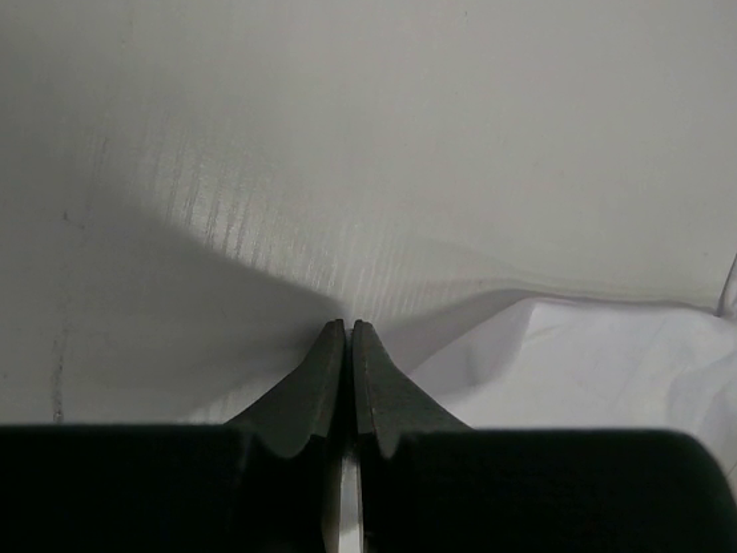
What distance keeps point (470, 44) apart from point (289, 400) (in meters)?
0.119

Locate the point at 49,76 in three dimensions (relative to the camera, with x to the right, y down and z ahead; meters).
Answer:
(-0.060, -0.038, 0.096)

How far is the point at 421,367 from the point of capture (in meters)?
0.178

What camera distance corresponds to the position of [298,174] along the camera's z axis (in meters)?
0.132

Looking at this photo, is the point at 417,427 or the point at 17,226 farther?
the point at 17,226

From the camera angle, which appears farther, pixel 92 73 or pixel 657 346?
pixel 657 346

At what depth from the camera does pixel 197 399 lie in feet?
0.436

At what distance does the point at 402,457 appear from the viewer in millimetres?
36

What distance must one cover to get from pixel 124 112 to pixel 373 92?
63 millimetres

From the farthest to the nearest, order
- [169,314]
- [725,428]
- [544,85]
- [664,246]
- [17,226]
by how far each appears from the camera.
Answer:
[725,428] → [664,246] → [544,85] → [169,314] → [17,226]

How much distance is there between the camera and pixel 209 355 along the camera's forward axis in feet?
0.431

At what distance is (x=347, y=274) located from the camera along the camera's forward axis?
0.150 meters

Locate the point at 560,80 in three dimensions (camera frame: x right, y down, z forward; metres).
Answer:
(0.067, -0.068, 0.182)

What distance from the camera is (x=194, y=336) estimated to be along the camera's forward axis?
0.419 ft

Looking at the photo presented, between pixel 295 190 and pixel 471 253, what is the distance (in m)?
0.072

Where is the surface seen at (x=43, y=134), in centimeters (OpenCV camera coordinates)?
(-6.3, -2.7, 9.8)

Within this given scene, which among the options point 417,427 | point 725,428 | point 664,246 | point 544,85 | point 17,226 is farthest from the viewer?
point 725,428

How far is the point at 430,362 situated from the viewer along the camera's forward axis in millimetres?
180

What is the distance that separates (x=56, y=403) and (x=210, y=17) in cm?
9.1

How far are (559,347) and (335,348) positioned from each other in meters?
0.140

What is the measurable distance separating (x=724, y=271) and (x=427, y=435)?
35.8 centimetres

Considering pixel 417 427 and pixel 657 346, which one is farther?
pixel 657 346

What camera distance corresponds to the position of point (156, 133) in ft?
0.360
